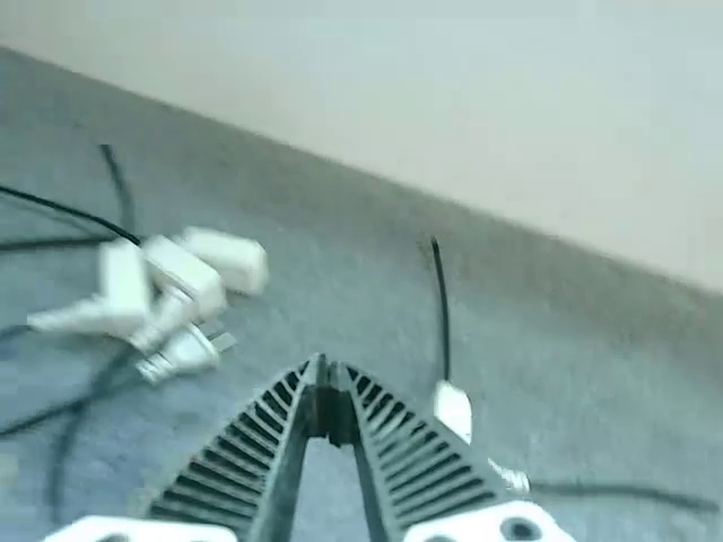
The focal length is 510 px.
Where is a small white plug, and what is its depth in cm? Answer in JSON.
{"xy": [189, 352], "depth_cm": 28.2}
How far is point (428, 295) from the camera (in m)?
0.367
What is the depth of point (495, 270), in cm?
40.1
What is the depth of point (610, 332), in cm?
38.4
